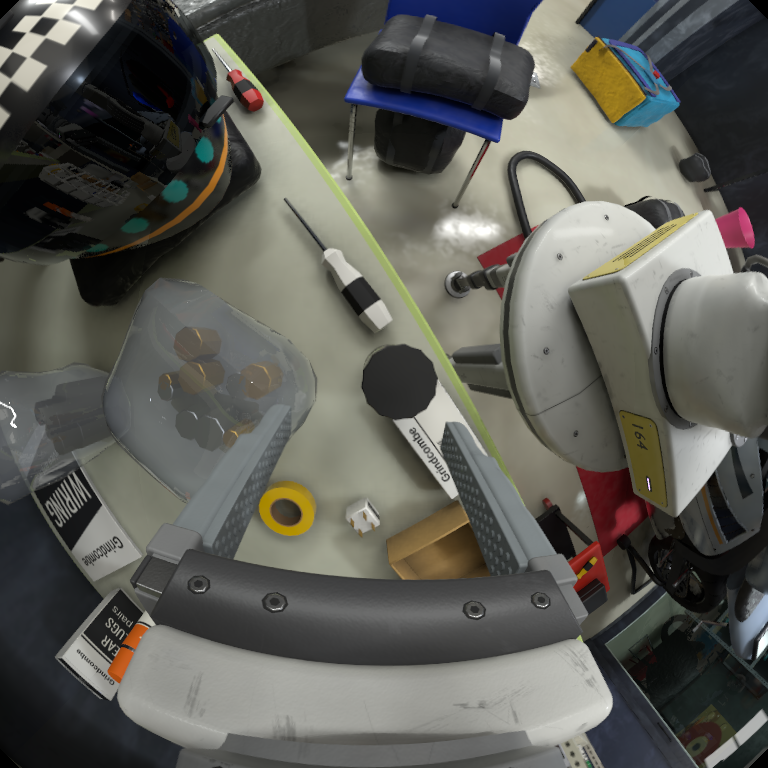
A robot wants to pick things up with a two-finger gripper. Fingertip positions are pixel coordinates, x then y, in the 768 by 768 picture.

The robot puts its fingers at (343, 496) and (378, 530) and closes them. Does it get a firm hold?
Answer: Yes

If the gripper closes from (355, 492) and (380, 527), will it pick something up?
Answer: Yes

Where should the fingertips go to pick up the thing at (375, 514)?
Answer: [[344, 522], [381, 503]]

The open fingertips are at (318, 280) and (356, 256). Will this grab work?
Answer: Yes

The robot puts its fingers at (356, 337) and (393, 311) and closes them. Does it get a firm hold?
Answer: No

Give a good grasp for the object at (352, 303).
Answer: [[314, 273], [349, 248]]

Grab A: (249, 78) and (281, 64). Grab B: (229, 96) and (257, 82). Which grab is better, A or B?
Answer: B

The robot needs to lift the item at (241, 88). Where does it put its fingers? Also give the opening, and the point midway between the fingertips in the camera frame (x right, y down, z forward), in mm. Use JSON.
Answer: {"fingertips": [[229, 101], [261, 84]], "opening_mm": 48, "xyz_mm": [-180, -379, 264]}

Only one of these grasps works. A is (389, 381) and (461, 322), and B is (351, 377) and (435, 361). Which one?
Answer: B

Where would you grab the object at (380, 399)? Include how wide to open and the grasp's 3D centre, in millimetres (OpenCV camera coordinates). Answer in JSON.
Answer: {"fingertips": [[360, 409], [430, 347]], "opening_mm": 79, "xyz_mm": [10, -5, 266]}

